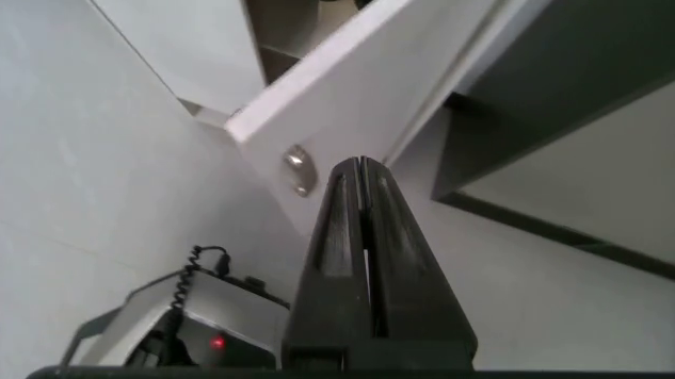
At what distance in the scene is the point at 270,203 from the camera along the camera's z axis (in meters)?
0.94

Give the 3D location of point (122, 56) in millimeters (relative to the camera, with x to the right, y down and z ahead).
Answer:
(-622, -384, 990)

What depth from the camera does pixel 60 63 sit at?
3.229 ft

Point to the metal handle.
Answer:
(300, 169)

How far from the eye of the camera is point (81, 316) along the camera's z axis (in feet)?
2.94

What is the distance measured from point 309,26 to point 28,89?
88.5cm

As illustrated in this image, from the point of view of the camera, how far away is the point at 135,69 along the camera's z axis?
0.99 meters

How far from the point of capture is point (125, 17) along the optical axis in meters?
0.60

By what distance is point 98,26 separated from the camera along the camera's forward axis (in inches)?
39.44

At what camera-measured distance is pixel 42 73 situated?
0.98m

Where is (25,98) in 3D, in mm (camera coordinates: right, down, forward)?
(-879, -257, 964)

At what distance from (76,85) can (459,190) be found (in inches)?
42.46

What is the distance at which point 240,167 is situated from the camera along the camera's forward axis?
95.6 centimetres
